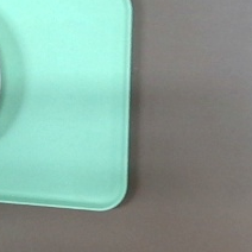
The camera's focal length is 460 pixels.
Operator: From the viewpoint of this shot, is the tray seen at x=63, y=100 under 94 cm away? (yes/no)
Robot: Yes.
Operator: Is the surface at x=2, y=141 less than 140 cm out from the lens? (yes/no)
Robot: Yes.
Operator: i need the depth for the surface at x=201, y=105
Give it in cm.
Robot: 51.9
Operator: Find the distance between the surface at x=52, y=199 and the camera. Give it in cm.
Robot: 57.8
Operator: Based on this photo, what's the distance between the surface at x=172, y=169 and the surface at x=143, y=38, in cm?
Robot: 15.3
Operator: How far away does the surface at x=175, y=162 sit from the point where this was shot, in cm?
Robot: 53.6
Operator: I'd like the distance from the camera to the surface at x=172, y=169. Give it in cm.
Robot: 53.8
